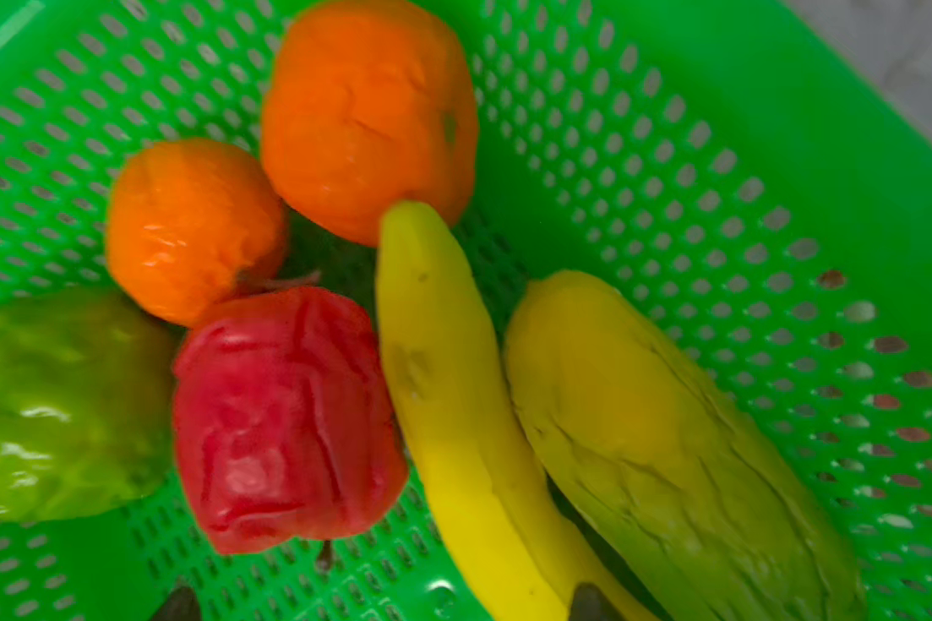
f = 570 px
### If the banana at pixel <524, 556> were in the middle of the frame, which direction, left or right, would the camera turn to put the green-yellow oblong fruit at pixel <681, 485> there instead?
Right.

### Suppose the camera were aimed squarely at the green-yellow oblong fruit at pixel <681, 485>. Which way, right or left, should it pan to center the large orange at pixel <372, 98>?
Left.

### In standard image coordinates, where y grows downward, which of the banana or the green round fruit at pixel <45, 426> has the larger y value?
The banana.

### Is the green round fruit at pixel <45, 426> closest to the left or right edge of the photo?
Left.

### If a vertical crop line were drawn between the banana and the large orange at pixel <372, 98>, which side, right or left, should you keep to retain the banana?
Right.

